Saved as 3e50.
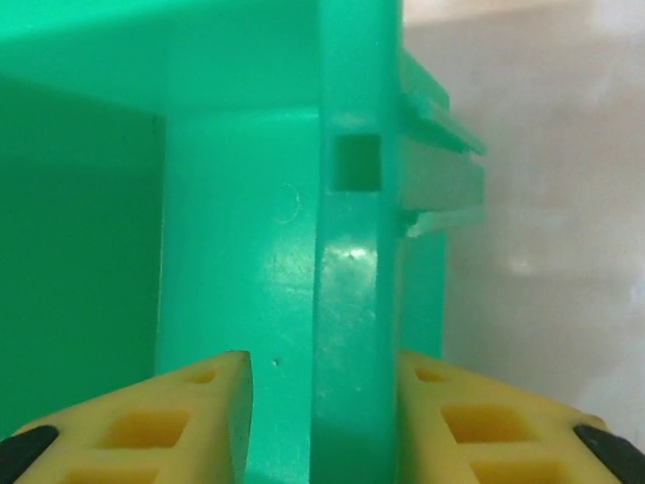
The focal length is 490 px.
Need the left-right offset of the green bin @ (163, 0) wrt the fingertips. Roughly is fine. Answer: 3 centimeters to the left.
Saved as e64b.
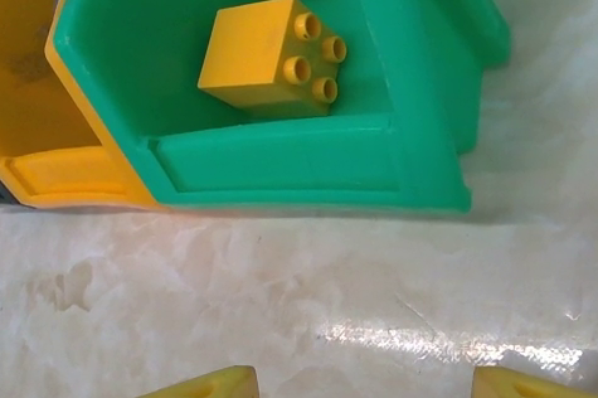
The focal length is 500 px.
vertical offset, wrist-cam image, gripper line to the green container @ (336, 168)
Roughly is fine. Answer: 2 centimeters up.
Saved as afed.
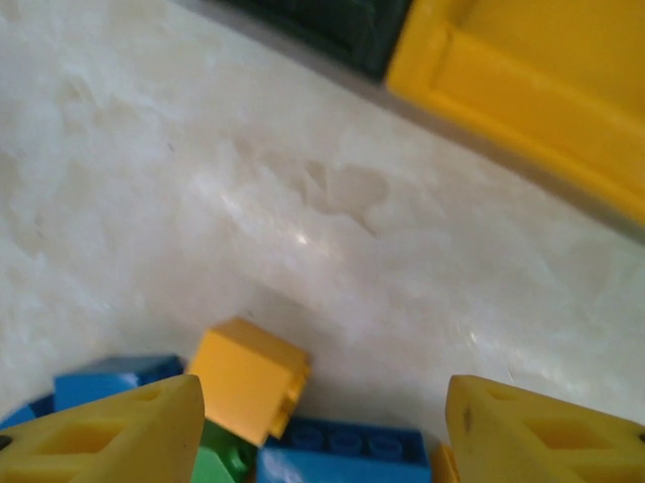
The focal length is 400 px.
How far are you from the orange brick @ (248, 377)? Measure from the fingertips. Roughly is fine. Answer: 7 centimeters.
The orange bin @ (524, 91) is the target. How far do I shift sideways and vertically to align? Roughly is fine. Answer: 7 centimeters to the right and 6 centimeters up.
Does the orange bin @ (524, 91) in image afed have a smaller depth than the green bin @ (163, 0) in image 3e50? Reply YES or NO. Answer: NO.
